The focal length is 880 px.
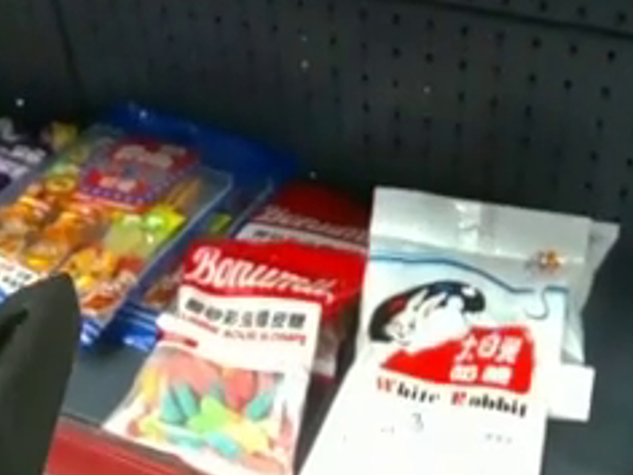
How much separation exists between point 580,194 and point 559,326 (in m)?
0.146

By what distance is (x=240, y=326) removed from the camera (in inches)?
21.85

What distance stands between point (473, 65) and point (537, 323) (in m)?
0.196

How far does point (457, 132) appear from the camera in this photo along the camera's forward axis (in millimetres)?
654

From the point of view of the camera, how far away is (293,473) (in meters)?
0.502

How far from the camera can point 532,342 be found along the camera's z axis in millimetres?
513

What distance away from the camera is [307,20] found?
0.657 metres

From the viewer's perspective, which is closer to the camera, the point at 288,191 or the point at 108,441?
the point at 108,441

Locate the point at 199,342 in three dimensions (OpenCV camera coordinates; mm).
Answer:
(-72, 68, 555)

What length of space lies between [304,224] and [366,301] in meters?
0.125

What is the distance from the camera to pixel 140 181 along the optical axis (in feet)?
2.249

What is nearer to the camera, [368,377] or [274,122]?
[368,377]

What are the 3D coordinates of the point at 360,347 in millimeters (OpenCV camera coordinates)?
(29, 68, 532)

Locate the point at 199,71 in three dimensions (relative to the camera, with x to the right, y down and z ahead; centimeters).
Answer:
(-9.1, -13.0, 72.8)

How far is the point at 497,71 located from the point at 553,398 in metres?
0.232

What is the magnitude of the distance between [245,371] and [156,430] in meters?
0.064

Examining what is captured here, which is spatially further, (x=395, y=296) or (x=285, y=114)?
(x=285, y=114)

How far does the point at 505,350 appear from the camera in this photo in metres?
0.511

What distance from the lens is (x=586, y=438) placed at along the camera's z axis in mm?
511

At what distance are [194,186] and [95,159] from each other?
0.089 meters

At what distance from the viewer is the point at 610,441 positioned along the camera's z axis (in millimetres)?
509
